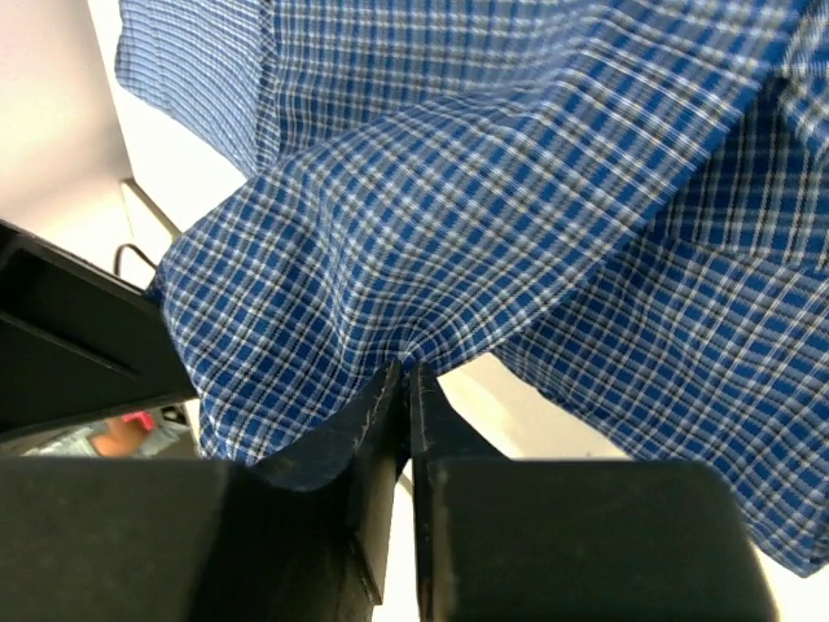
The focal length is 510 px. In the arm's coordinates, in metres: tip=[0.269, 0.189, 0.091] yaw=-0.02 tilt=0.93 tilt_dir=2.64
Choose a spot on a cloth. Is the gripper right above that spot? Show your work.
Cloth: pixel (574, 188)
Spot straight below the gripper: (406, 372)
Gap right in the picture ~ 0.026 m
Gap up in the picture ~ 0.055 m
Picture right, in the arm's axes = (cos(yaw), sin(yaw)) = (cos(-0.02), sin(-0.02)) = (1.000, -0.020)
Picture up, in the arm's axes = (-sin(yaw), cos(yaw)) = (0.020, 1.000)
Move = gap right * picture right + gap up * picture up = 0.026 * (1.000, -0.020) + 0.055 * (0.020, 1.000) = (0.027, 0.054) m
Target = tip + move = (0.269, 0.189) + (0.027, 0.054) = (0.296, 0.243) m
Distance to move = sqrt(0.027**2 + 0.054**2) = 0.060 m
Lined up (within 0.02 m)? 0.060 >= 0.02, so no
